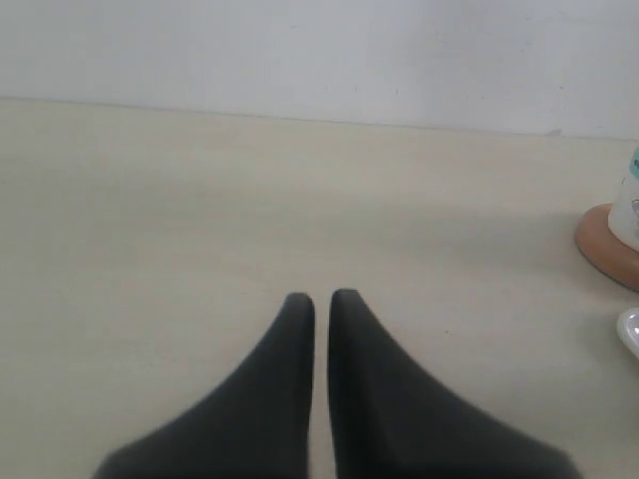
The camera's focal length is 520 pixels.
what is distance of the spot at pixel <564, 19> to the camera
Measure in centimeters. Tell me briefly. The camera is 59.0 cm from the spot at pixel <564, 19>.
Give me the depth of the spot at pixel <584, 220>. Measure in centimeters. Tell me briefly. About 48.1 cm from the camera.
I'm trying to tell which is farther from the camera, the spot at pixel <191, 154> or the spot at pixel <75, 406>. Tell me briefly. I'd go with the spot at pixel <191, 154>.
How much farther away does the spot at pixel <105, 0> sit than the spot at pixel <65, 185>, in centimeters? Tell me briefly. Close to 7.6 cm.
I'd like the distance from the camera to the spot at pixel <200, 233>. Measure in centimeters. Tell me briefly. Maybe 44.5 cm.
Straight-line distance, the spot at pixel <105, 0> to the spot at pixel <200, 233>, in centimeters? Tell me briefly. Straight line: 31.0 cm.
